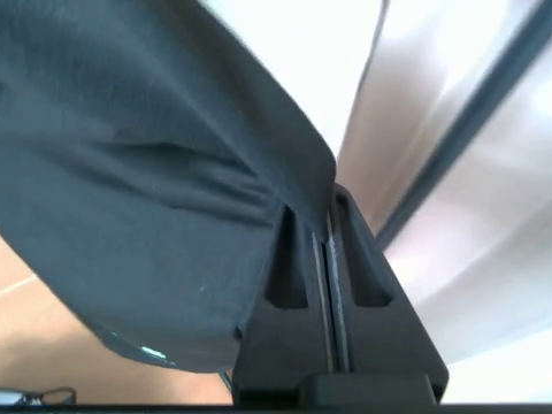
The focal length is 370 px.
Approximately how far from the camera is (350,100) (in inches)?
23.64

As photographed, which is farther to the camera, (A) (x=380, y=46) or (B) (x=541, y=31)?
(A) (x=380, y=46)

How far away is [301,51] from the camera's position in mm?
579

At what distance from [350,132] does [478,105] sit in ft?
1.433

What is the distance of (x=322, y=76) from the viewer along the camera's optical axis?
595 millimetres

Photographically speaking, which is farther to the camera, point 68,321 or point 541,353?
point 68,321

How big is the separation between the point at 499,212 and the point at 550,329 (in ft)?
0.684

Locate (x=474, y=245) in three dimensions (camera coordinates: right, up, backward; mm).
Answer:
(343, -66, -624)

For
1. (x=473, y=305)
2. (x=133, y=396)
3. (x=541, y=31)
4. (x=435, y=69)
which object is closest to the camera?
(x=541, y=31)

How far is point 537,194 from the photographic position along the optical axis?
49.8cm

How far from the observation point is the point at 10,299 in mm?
1087

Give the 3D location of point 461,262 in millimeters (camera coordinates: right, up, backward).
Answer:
(342, -102, -667)

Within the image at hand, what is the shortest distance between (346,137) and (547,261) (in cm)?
37.5

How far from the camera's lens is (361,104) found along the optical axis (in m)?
0.629

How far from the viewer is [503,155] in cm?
49.6

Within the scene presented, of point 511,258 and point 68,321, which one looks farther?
point 68,321

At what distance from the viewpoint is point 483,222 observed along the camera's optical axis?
58.5 centimetres

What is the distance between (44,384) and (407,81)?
1.123m

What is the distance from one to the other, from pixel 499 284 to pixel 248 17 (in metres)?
0.594

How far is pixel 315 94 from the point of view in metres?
0.617

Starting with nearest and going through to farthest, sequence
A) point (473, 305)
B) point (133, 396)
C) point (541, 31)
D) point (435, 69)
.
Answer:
point (541, 31)
point (435, 69)
point (473, 305)
point (133, 396)

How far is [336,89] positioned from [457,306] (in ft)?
1.615

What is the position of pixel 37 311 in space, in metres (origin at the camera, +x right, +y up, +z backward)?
(-0.689, -0.301, -1.081)
